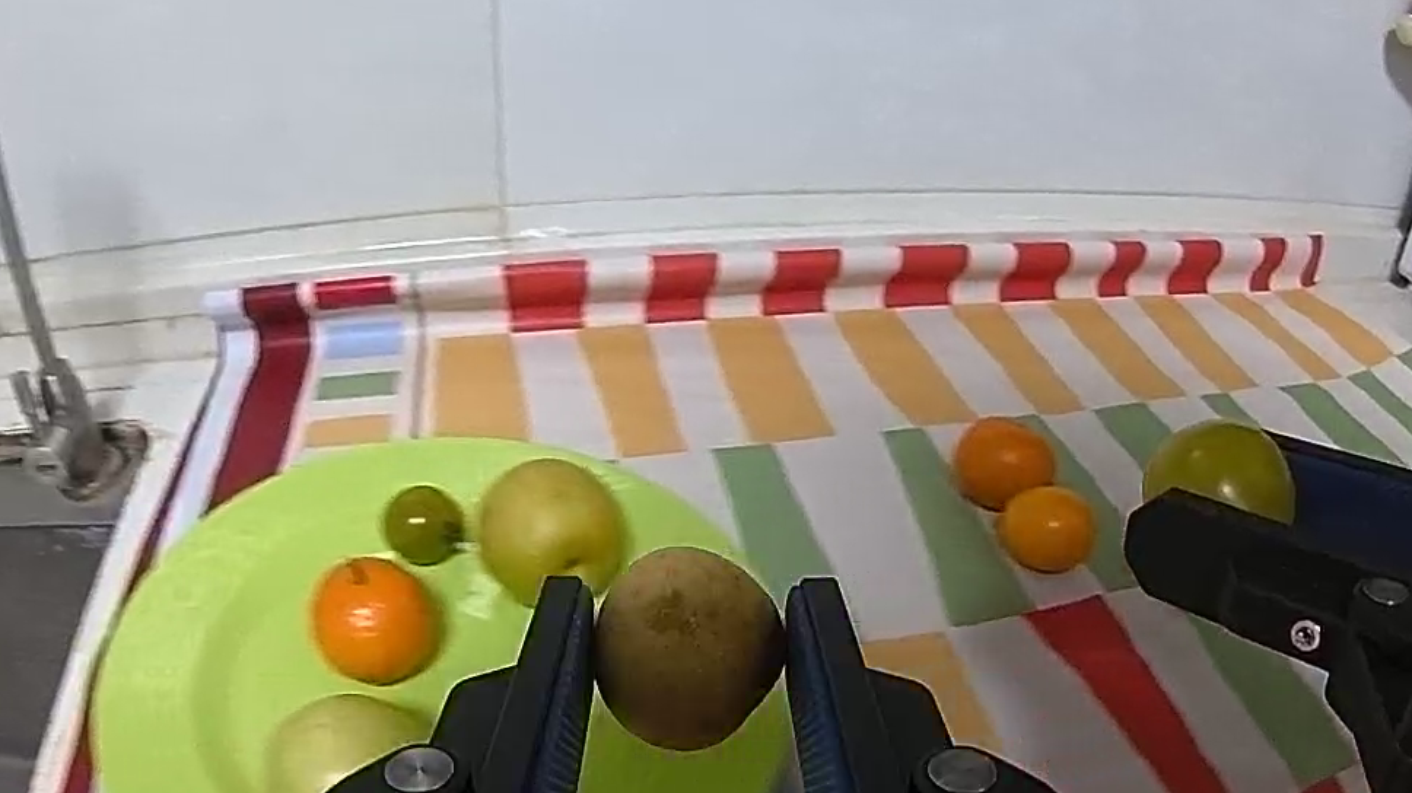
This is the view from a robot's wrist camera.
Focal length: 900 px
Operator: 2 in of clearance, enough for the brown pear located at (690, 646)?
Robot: Yes.
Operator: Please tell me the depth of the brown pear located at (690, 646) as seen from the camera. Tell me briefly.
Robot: The depth of the brown pear located at (690, 646) is 0.109 m.
